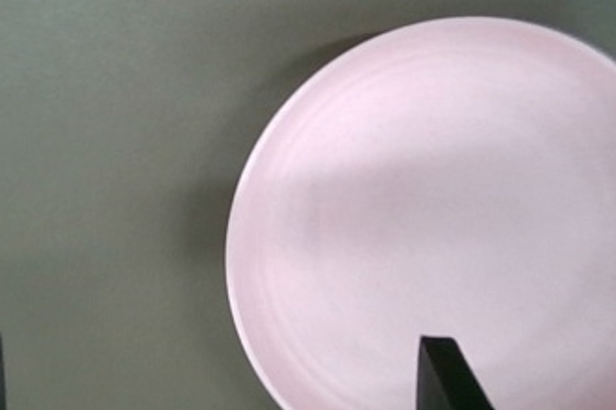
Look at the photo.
jaw tips to the pink plate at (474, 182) forward along the gripper's axis	15.6 centimeters.
fingertip aim correction toward the pink plate	Right by 10.7 centimeters, up by 1.6 centimeters.
